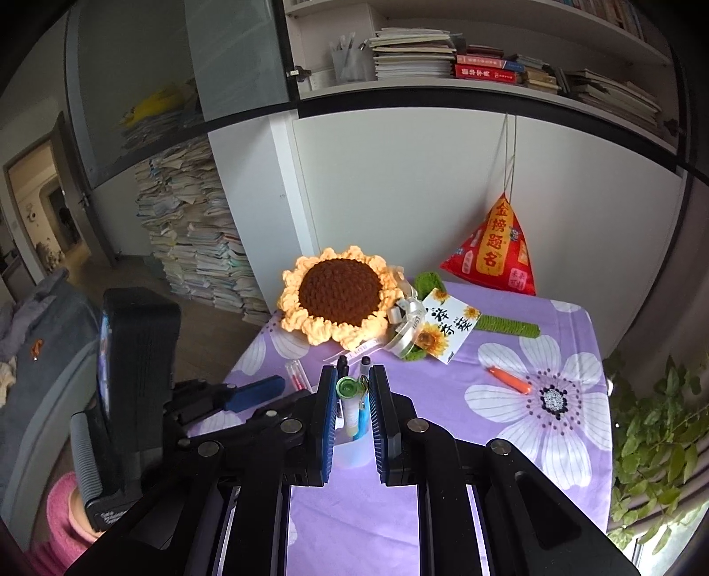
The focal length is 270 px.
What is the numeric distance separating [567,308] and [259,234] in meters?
0.81

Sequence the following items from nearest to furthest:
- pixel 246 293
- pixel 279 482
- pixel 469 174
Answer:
pixel 279 482, pixel 469 174, pixel 246 293

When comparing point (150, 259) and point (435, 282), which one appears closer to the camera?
point (435, 282)

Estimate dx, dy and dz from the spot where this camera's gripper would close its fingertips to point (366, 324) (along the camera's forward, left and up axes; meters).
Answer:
(0.267, -0.020, 0.005)

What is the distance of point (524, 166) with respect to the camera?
1.471 feet

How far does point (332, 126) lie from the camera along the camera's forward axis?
21.50 inches

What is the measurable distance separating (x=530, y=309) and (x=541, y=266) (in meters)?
0.27

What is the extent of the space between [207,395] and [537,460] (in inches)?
14.05

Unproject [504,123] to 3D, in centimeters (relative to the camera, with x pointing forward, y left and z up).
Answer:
(40.5, -31.3, 36.8)

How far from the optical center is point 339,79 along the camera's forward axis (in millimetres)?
485

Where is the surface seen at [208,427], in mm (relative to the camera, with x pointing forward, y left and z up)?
(322, 206, -178)

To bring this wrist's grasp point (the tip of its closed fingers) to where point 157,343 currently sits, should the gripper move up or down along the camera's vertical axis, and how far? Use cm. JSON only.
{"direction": "up", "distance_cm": 2.2}

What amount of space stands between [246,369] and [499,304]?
438 millimetres

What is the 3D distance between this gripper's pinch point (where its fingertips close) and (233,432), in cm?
7.7

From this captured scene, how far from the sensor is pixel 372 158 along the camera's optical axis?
57.4 cm

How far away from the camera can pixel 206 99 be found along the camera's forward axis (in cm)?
51.1

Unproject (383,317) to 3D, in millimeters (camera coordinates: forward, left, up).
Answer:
(413, -48, -22)

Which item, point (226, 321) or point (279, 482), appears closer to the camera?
point (279, 482)

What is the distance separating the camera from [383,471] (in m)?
0.07

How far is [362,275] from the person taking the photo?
421mm

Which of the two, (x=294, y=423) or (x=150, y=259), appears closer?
(x=294, y=423)

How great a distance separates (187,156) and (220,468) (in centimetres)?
106.9

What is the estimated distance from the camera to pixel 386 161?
22.34 inches

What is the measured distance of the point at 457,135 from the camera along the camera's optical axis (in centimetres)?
46.7

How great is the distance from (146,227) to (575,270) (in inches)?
73.81

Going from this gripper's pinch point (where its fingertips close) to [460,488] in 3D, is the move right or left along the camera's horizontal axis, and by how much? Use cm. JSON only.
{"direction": "right", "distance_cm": 2.5}

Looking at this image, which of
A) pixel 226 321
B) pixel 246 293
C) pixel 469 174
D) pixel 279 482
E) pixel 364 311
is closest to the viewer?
pixel 279 482
